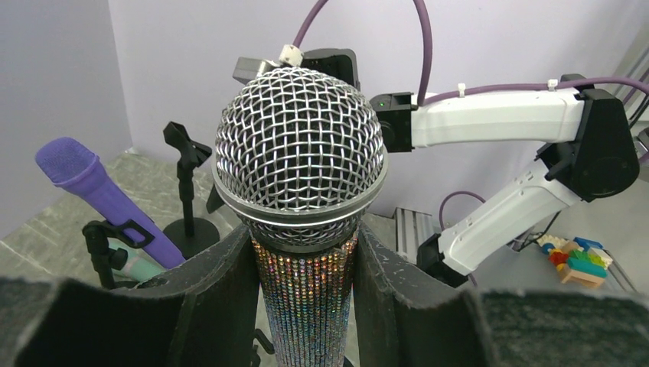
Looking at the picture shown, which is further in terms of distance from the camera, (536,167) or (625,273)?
(625,273)

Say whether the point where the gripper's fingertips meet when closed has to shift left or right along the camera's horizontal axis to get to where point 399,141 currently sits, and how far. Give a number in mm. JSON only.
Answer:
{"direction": "right", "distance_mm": 100}

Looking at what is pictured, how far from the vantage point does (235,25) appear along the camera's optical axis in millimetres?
660

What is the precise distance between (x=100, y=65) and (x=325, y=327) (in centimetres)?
85.8

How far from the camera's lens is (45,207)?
64.0 centimetres

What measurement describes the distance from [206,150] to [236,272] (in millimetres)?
482

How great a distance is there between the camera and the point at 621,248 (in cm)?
84.1

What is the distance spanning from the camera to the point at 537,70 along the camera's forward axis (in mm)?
625

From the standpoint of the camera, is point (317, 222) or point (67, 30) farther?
point (67, 30)

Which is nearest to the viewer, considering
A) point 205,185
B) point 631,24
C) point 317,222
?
point 317,222

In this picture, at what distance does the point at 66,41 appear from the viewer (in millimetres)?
605

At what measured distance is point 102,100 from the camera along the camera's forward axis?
2.374 ft

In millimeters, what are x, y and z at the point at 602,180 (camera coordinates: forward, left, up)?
(370, -316, 6)

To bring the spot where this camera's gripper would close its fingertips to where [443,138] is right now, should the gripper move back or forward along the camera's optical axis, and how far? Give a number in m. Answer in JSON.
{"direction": "forward", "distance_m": 0.253}

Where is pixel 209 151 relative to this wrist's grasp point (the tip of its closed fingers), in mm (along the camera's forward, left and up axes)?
(382, 178, 72)

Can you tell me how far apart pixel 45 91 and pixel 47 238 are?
0.868 feet

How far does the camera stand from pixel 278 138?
0.08 meters

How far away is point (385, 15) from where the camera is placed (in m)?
0.61

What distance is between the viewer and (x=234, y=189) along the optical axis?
84mm

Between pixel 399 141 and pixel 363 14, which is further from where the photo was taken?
pixel 363 14

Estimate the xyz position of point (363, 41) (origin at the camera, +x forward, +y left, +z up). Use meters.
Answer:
(0.641, -0.077, 0.280)

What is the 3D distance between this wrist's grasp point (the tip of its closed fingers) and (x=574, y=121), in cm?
36.0

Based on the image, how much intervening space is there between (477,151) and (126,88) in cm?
82.6

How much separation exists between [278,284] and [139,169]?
0.83m

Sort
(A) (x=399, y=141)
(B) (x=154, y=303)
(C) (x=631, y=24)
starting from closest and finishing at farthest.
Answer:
(B) (x=154, y=303), (A) (x=399, y=141), (C) (x=631, y=24)

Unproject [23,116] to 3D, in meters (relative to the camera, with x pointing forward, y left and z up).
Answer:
(0.561, 0.516, 0.119)

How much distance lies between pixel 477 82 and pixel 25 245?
88.1 cm
